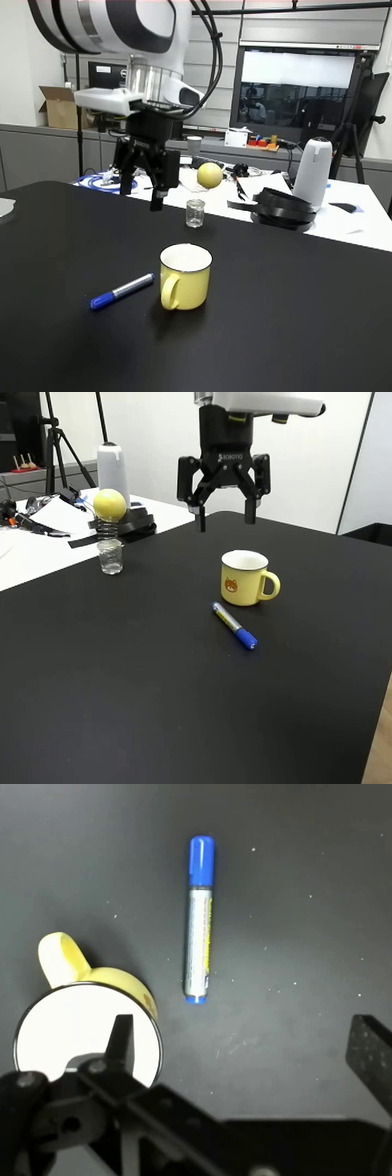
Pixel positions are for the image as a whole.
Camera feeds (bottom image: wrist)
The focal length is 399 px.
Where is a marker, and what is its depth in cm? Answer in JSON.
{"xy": [199, 931], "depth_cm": 30.9}
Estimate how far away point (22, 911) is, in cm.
32.1
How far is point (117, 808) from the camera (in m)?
0.306
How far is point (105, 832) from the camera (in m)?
0.309
